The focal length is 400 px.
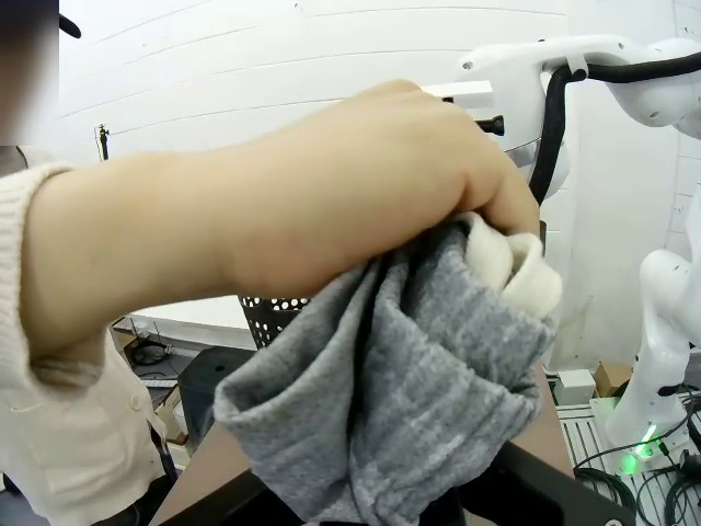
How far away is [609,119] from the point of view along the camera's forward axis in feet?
4.491

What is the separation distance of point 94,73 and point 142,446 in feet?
7.153

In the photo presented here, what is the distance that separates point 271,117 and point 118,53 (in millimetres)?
1031

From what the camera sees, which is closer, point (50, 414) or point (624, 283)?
point (50, 414)

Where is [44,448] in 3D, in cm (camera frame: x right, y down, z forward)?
(-37.2, 22.2, 34.3)

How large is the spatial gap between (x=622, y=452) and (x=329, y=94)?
1650 millimetres

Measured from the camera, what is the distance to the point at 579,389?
1.416 m

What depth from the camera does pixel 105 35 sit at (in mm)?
1651

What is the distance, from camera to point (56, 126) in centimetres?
190.6

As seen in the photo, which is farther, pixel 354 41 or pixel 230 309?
pixel 354 41

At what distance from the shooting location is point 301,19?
1520 millimetres

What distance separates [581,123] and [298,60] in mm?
1266

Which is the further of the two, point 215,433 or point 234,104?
point 234,104

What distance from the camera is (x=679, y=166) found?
1350 millimetres

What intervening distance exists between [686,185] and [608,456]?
61.09 inches

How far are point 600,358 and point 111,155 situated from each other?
2912mm

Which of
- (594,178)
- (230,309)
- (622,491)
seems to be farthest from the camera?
(594,178)

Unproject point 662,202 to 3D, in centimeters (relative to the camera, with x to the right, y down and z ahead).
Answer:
(147.6, -30.6, 142.6)

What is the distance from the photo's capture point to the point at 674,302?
496 mm

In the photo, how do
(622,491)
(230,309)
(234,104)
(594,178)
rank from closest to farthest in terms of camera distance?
(622,491)
(230,309)
(594,178)
(234,104)

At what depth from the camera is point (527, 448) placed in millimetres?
529

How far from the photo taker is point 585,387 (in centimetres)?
141.1

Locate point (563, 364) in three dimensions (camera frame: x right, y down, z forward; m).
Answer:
(1.126, 0.507, 1.819)
